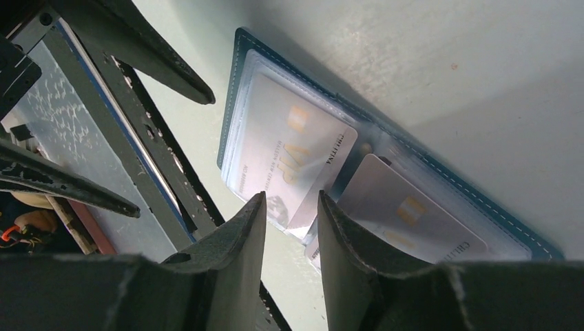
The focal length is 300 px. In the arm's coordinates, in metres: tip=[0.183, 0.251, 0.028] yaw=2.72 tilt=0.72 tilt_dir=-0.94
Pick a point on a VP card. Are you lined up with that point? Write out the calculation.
VP card: pixel (289, 148)
Going straight down, the gripper lands at: (301, 191)
Gap right in the picture ≈ -0.007 m
Gap up in the picture ≈ 0.024 m
Picture right, in the arm's axes = (cos(yaw), sin(yaw)) = (cos(2.72), sin(2.72)) = (-0.912, 0.409)
Picture up, in the arm's axes = (-sin(yaw), cos(yaw)) = (-0.409, -0.912)
Move = gap right * picture right + gap up * picture up = -0.007 * (-0.912, 0.409) + 0.024 * (-0.409, -0.912) = (-0.003, -0.025) m
New position = tip + move = (0.183, 0.251) + (-0.003, -0.025) = (0.180, 0.226) m
Distance to move = sqrt((-0.003)^2 + (-0.025)^2) = 0.025 m
Lined up (within 0.02 m)? 0.025 >= 0.02, so no
